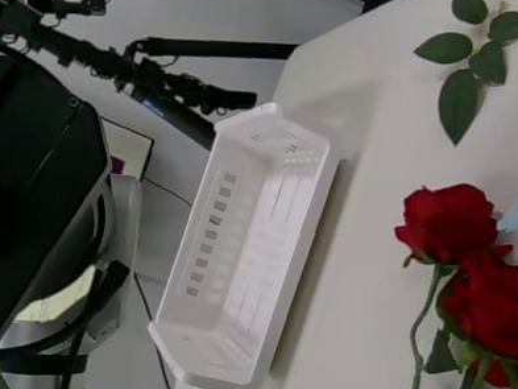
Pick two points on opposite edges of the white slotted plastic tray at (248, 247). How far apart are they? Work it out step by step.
Real span ~ 35.3 cm
Edges: (195, 387), (287, 117)
Span in pixels = sqrt((287 - 195)**2 + (387 - 117)**2) = 285 px
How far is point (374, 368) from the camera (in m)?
0.500
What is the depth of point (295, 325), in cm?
66.5
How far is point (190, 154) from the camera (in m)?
2.297
